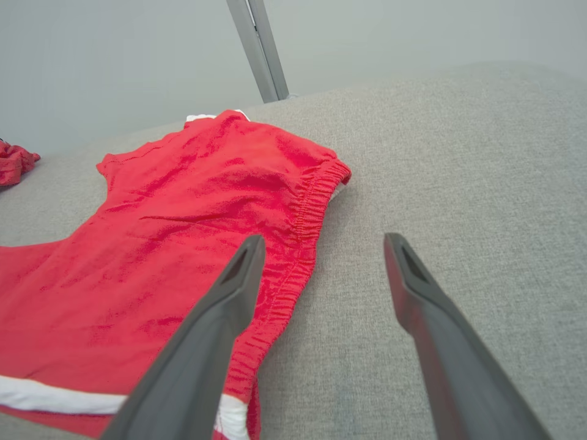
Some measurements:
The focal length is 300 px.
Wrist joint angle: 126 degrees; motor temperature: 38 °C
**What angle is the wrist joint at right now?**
The wrist joint is at 126 degrees.

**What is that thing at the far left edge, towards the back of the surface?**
It's a bunched-up piece of red fabric.

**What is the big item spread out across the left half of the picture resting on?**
It is lying on a grey, textured surface.

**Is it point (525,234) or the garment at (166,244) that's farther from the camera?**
garment at (166,244)

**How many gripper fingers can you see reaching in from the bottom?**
Two fingers

